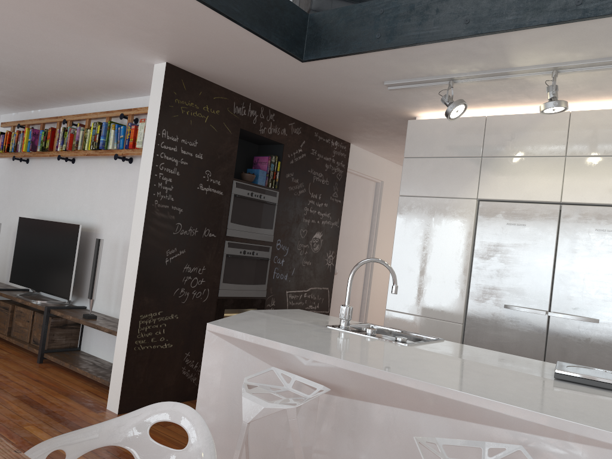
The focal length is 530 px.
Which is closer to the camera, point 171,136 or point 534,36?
point 534,36

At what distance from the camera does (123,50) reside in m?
3.66

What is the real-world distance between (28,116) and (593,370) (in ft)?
20.5

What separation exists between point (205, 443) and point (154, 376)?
7.77ft

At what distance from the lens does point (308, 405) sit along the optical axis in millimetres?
2376

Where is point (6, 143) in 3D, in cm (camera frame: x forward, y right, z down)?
(602, -340, -97)

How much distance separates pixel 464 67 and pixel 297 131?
2.09 meters

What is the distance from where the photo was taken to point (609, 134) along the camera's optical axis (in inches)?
133

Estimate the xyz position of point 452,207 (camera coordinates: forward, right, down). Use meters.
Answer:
(3.97, 1.10, -0.17)

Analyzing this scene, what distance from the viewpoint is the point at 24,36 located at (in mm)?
3628

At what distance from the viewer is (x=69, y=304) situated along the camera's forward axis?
17.0 ft

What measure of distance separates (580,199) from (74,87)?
428cm

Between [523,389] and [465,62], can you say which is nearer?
[523,389]

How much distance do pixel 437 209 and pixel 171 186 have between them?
2003 millimetres

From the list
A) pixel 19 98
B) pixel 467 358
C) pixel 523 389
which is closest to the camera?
pixel 523 389

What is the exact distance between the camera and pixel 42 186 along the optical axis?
19.1 ft

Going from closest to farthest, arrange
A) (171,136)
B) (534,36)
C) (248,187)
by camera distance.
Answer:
(534,36) < (171,136) < (248,187)

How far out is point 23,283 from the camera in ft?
17.8

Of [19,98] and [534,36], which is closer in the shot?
[534,36]

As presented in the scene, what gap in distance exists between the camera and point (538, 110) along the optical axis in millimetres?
3800

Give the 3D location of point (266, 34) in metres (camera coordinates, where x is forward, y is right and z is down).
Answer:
(3.11, -0.23, -1.14)

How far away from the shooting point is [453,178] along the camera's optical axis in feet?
13.1

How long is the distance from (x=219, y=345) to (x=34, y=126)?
4.71 m
